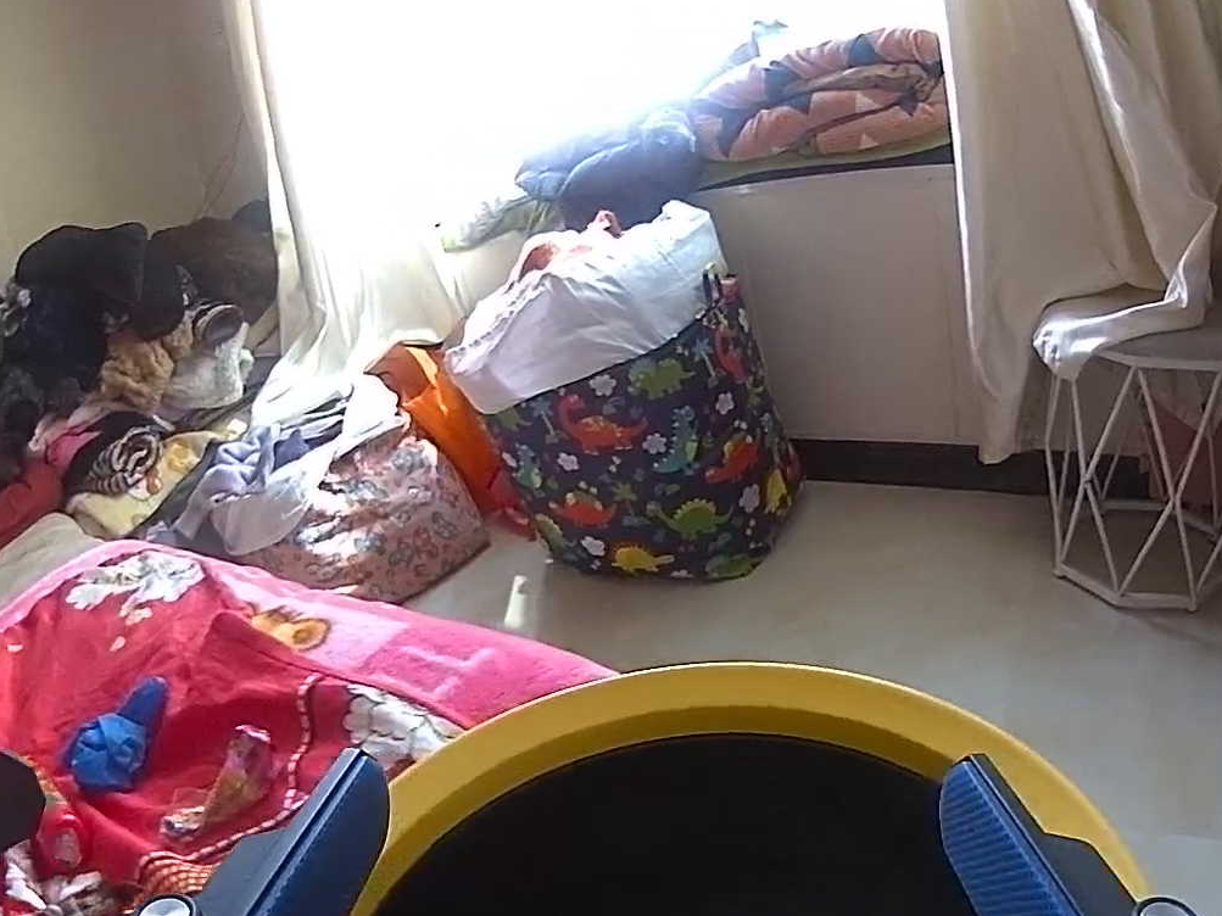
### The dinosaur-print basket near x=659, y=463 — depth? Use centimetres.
It's roughly 120.8cm from the lens.

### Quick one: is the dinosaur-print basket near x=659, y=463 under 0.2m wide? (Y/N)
N.

